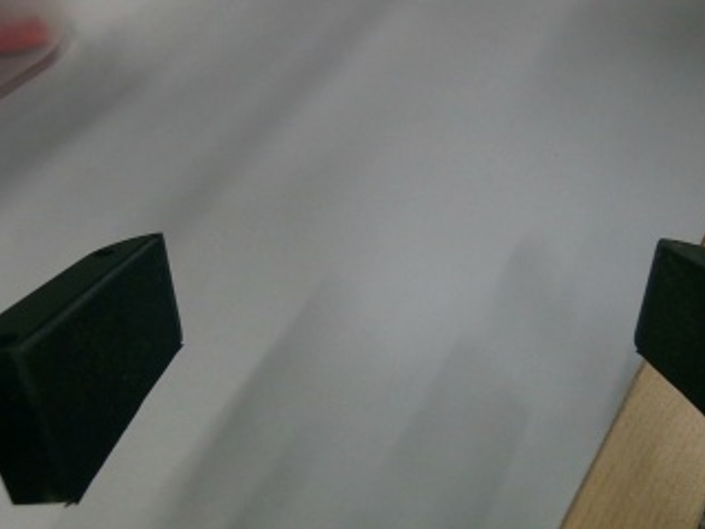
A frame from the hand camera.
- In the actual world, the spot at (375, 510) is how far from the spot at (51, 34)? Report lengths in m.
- 0.193 meters
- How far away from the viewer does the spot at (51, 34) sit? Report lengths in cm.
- 17.7 centimeters
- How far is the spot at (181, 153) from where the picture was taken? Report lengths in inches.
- 6.4 inches
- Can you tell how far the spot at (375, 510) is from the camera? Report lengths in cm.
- 11.0 centimeters
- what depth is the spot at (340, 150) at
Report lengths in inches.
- 6.2 inches
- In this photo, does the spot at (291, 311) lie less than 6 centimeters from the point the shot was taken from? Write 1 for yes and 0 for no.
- 0
